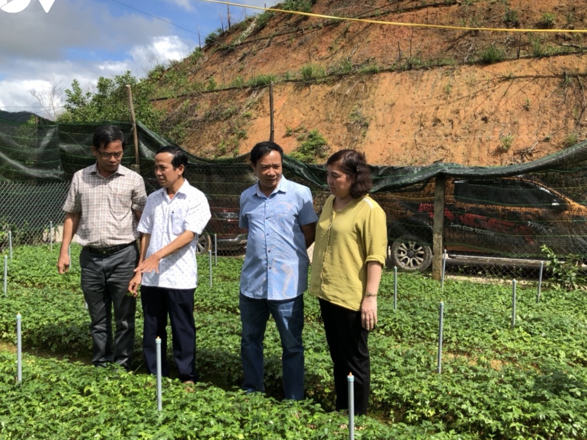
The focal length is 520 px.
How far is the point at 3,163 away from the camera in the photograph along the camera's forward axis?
9342 millimetres

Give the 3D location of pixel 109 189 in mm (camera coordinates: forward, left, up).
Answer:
(4031, 1438, 242)

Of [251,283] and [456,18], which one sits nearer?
[251,283]

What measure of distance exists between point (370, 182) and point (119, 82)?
1608 centimetres

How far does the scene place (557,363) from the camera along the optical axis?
425 cm

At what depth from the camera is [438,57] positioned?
20.8 metres

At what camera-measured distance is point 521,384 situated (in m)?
3.82

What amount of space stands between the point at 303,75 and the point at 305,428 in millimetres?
20685

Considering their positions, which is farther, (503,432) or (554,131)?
(554,131)

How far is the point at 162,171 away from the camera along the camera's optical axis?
146 inches

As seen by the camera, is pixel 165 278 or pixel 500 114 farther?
pixel 500 114

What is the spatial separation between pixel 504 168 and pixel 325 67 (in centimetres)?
1686

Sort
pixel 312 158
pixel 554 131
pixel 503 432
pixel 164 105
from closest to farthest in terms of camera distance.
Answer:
1. pixel 503 432
2. pixel 554 131
3. pixel 312 158
4. pixel 164 105

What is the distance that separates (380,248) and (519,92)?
54.2ft

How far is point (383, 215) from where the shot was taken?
127 inches

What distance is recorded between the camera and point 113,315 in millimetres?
5440

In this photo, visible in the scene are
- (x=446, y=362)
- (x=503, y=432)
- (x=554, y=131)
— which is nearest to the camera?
(x=503, y=432)

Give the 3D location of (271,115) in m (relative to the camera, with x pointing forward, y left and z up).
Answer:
(10.48, 0.45, 2.10)

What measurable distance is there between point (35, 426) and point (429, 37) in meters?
22.1

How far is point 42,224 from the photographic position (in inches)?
388

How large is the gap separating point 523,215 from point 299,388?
5205 millimetres

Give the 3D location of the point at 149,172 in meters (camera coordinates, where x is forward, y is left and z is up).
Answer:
(9.90, 2.76, 0.91)

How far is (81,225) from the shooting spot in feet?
13.3
